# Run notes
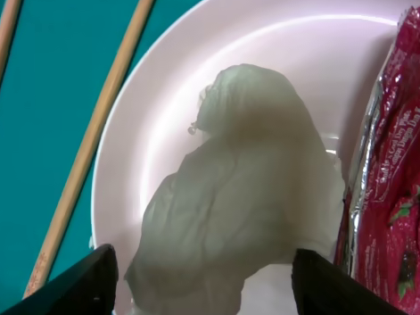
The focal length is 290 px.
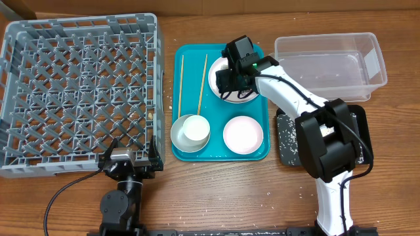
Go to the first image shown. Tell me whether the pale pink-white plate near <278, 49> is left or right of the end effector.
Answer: right
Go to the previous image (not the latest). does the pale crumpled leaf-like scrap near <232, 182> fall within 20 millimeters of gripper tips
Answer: No.
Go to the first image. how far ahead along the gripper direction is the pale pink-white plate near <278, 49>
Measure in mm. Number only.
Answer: 46
